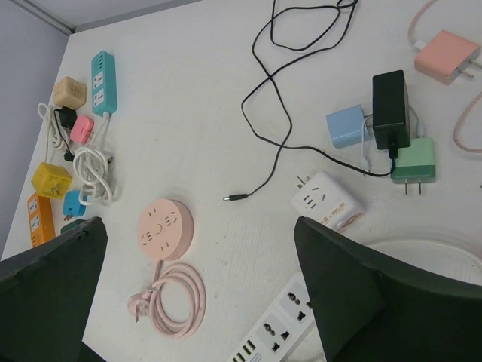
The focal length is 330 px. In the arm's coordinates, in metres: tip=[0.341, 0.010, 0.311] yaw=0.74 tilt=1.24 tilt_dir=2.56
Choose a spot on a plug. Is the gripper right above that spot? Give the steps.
Plug: pixel (449, 54)
Where the gripper would land: (346, 256)
Error right in the picture ~ 0.132 m
Error up in the picture ~ 0.203 m
Picture right, in the arm's axes = (cos(yaw), sin(yaw)) = (cos(0.74), sin(0.74)) = (0.738, 0.674)
Picture up, in the arm's axes = (-sin(yaw), cos(yaw)) = (-0.674, 0.738)
Move = error right * picture right + error up * picture up = 0.132 * (0.738, 0.674) + 0.203 * (-0.674, 0.738) = (-0.039, 0.239) m
New position = tip + move = (0.341, 0.010) + (-0.039, 0.239) = (0.302, 0.249) m
Distance to move = sqrt((-0.039)**2 + 0.239**2) = 0.242 m
Lined up (within 0.02 m)? 0.242 >= 0.02, so no
